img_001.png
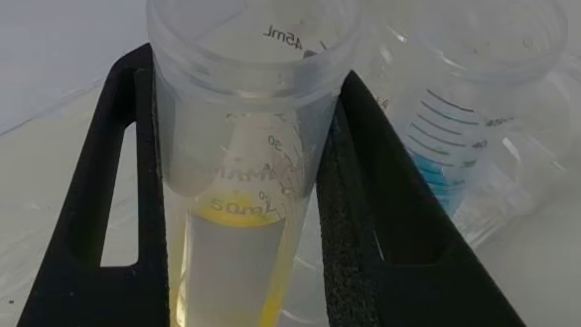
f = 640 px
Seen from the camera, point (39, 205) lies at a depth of 0.243 m.
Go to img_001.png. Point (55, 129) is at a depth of 0.261 m.
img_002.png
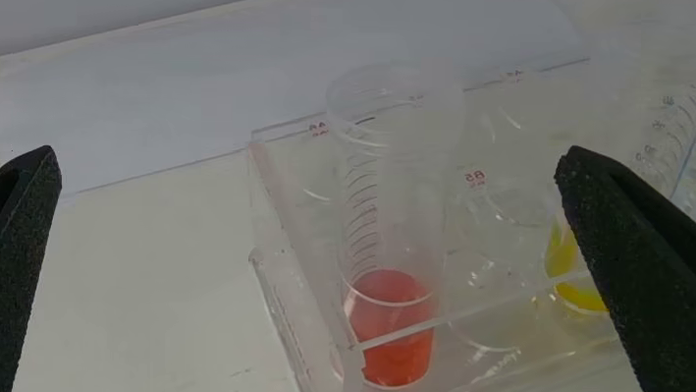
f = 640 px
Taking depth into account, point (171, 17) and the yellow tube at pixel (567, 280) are 0.260 m apart.
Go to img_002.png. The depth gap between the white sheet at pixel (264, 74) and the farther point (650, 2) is 0.058 m.
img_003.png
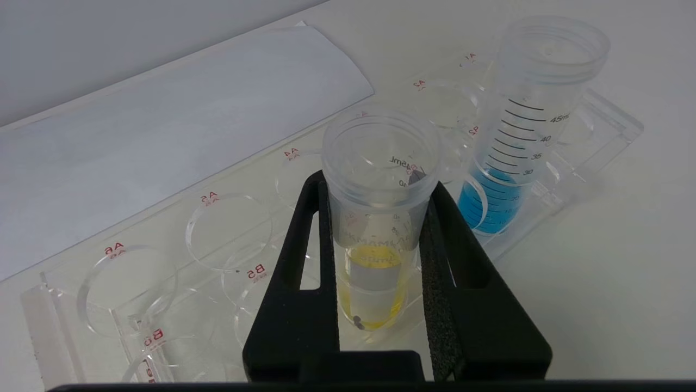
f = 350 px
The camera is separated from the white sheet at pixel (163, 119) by 0.246 m.
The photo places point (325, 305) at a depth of 0.076 m.
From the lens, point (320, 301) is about 0.077 m away.
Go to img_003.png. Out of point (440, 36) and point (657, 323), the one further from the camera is point (440, 36).
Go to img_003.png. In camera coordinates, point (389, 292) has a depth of 0.128 m.
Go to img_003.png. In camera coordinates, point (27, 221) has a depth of 0.204 m.
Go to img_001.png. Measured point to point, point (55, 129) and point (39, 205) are 0.036 m apart.
